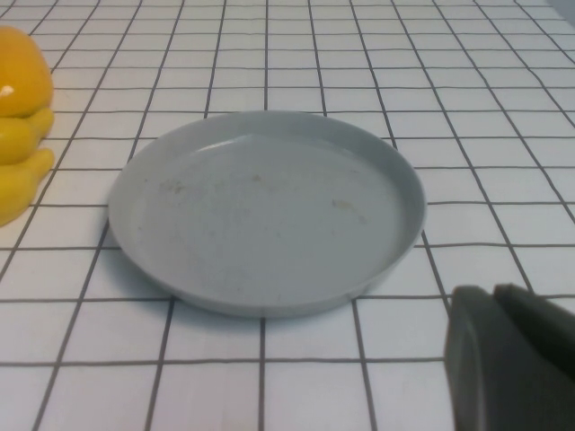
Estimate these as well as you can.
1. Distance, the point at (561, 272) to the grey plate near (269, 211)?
17.9 centimetres
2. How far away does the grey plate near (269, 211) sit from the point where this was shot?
35.5 centimetres
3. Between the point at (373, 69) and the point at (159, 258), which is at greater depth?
the point at (373, 69)
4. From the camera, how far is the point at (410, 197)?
35.2 centimetres
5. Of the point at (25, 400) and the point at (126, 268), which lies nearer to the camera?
the point at (25, 400)
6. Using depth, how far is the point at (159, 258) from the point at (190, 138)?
11.7 centimetres
